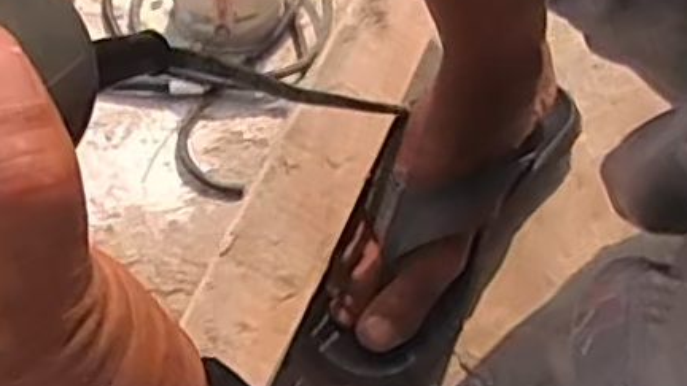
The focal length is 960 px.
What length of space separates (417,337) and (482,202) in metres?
0.09

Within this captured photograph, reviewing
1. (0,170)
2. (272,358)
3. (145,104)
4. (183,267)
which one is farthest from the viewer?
(145,104)

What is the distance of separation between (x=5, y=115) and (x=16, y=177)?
1.2 cm

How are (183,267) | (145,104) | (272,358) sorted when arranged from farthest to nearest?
(145,104) → (183,267) → (272,358)

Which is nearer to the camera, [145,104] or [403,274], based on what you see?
[403,274]

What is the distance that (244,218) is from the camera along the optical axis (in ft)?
1.69

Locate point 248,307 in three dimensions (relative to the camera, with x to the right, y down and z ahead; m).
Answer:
(-0.049, 0.060, 0.500)

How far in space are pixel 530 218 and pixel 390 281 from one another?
128 mm

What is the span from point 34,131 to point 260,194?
365mm

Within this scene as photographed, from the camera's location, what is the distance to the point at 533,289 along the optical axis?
595 mm

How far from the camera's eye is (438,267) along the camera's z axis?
55.2 centimetres

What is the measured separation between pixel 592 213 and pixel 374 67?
17.9cm

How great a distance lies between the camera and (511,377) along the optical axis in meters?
0.56

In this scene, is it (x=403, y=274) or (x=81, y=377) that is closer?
(x=81, y=377)

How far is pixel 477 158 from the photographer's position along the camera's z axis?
1.842 ft

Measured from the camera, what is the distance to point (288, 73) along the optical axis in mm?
655

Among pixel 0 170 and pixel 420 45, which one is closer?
pixel 0 170

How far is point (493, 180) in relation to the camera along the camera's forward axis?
0.57 m

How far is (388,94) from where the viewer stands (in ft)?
1.91

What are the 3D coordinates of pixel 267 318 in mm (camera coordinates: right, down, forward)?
(-39, 66, 502)

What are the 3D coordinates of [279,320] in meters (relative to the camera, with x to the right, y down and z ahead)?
(-0.034, 0.067, 0.503)

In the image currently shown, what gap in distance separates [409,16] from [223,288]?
22.2cm

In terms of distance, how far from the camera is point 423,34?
0.61 m
